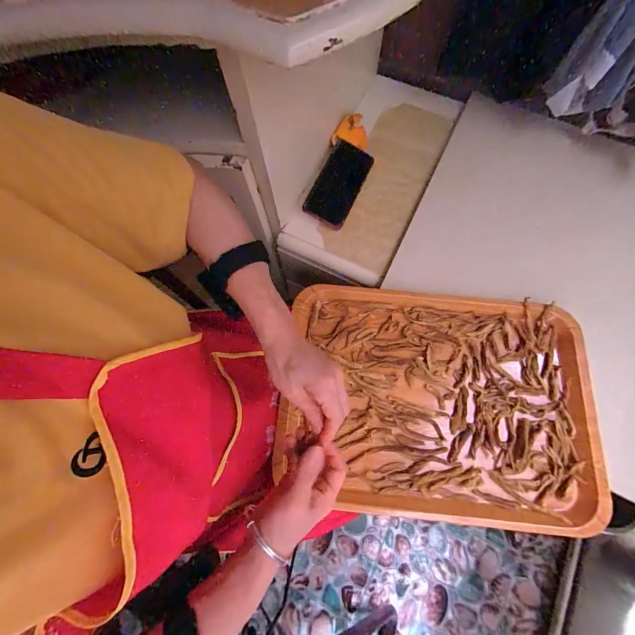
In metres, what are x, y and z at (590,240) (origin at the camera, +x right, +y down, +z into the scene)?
(0.652, -0.183, 0.724)

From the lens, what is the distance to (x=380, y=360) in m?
0.449

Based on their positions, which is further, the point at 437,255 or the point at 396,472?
the point at 437,255

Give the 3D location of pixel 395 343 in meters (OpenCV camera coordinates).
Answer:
(0.117, 0.039, 0.456)

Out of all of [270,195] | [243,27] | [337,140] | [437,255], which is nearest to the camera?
[243,27]

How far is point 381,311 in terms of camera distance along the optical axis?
0.473 metres

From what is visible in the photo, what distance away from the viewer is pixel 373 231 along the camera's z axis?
53.7 cm

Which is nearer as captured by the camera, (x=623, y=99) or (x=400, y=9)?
(x=400, y=9)

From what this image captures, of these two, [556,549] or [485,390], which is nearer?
[485,390]

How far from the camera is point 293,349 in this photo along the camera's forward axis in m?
0.299

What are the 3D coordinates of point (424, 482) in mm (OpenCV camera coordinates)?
(141, 218, 400)

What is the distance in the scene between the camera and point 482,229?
2.568 feet

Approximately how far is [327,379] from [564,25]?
2.102 feet

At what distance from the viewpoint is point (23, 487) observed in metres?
0.164

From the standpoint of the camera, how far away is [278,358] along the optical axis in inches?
11.46

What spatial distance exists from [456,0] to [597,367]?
96.2 cm

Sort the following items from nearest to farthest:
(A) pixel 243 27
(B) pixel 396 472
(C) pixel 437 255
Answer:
(A) pixel 243 27, (B) pixel 396 472, (C) pixel 437 255

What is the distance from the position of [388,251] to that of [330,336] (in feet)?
0.625

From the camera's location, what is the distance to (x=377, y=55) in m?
0.589

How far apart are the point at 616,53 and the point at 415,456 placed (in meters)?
0.634

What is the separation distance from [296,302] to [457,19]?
0.523 meters

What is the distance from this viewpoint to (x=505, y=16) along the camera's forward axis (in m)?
0.469

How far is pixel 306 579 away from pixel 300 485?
657 mm
